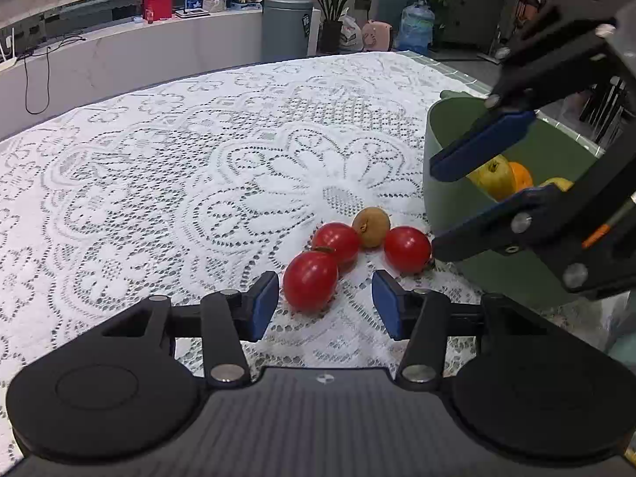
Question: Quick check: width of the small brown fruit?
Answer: 23 millimeters wide.

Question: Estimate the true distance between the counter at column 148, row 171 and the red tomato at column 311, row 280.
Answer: Looks like 185 millimeters.

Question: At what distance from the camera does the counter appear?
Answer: Estimated at 257 millimeters.

